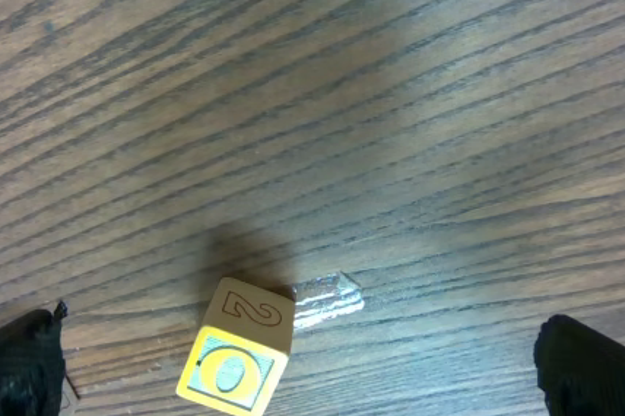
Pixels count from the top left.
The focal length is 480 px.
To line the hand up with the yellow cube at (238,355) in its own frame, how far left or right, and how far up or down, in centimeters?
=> 2.3 cm to the left / 4.6 cm down
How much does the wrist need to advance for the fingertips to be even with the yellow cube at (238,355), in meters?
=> 0.039 m
